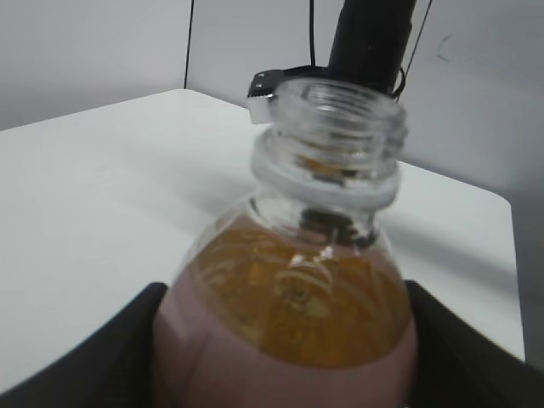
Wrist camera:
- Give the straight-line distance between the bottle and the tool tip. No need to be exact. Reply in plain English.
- roughly 0.04 m
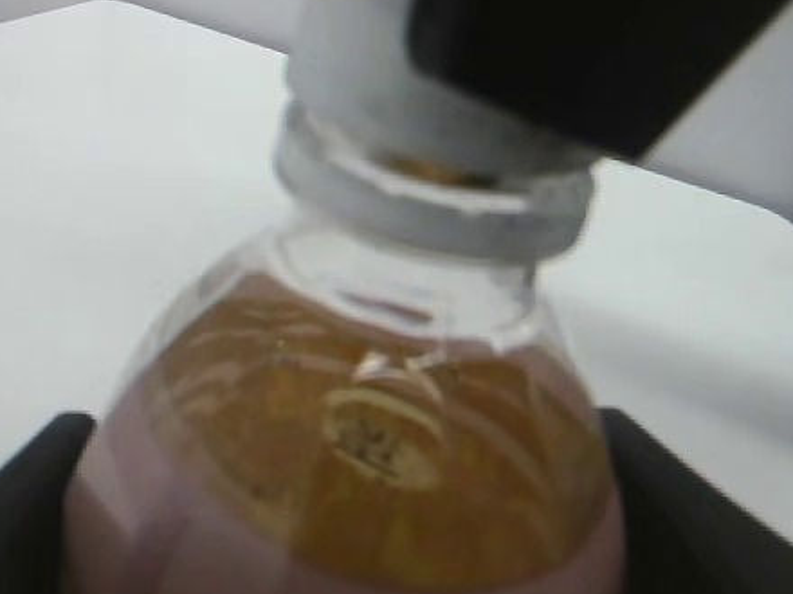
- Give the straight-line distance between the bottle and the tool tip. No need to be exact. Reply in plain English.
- roughly 0.05 m
